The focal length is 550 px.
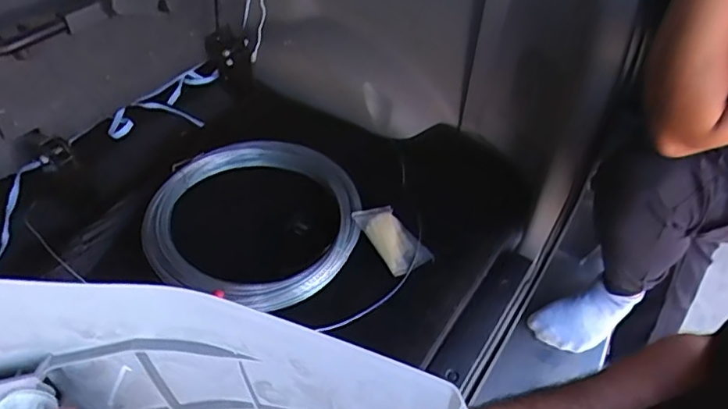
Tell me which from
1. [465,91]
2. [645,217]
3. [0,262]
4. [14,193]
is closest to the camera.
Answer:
[645,217]

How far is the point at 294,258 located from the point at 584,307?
57.6 centimetres

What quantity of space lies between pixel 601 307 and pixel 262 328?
39.72 inches

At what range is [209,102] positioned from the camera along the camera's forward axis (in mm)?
1444

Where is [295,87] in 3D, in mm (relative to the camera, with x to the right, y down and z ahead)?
(-173, -297, 1395)

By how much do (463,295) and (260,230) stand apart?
1.439 feet

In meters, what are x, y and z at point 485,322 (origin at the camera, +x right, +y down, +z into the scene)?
(0.214, 0.209, 0.973)

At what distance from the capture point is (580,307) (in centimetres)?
105.4

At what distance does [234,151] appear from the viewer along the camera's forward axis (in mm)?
1162

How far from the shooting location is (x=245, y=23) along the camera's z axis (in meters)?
1.408

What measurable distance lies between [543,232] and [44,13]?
97.9cm

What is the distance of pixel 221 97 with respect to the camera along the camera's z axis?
1.438 metres

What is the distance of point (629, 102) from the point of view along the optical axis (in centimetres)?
106.0

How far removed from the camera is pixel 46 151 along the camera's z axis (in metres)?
1.058

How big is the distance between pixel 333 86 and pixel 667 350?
105.1cm

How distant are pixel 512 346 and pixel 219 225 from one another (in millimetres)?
635

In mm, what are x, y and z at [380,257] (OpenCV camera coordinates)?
(30, 99, 1033)

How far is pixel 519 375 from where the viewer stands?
1.035m

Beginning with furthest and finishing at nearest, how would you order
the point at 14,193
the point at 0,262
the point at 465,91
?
the point at 465,91, the point at 14,193, the point at 0,262

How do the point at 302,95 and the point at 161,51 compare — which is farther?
the point at 302,95

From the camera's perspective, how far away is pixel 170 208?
43.07 inches

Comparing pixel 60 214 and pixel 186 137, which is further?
pixel 186 137

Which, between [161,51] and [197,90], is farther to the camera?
[197,90]
